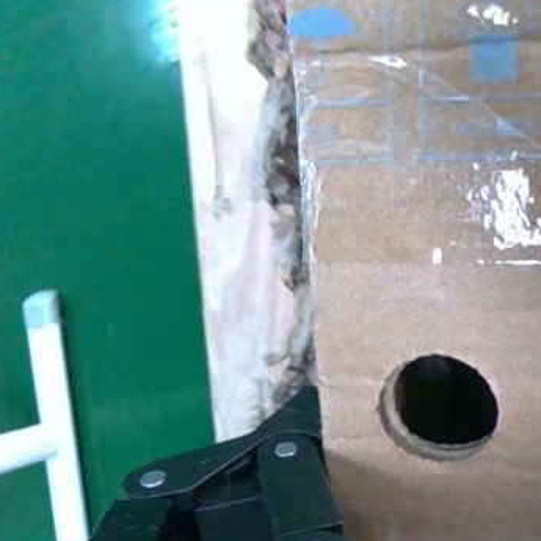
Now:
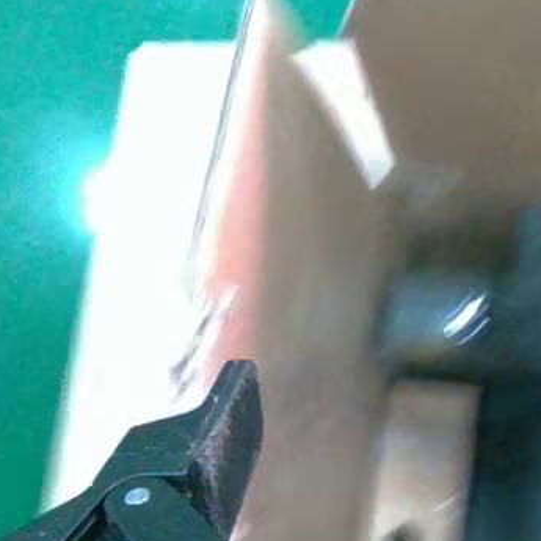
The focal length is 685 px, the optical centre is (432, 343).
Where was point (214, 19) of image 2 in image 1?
out of view
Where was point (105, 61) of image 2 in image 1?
out of view
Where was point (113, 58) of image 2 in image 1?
out of view
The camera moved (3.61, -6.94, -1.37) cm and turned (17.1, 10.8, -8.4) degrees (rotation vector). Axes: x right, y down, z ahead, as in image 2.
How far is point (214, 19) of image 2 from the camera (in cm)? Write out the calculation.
Same point in image 1: out of view, so can't triangulate
Depth ≈ 46.5 cm
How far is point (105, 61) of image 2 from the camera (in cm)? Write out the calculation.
Same point in image 1: out of view, so can't triangulate
Depth ≈ 47.1 cm
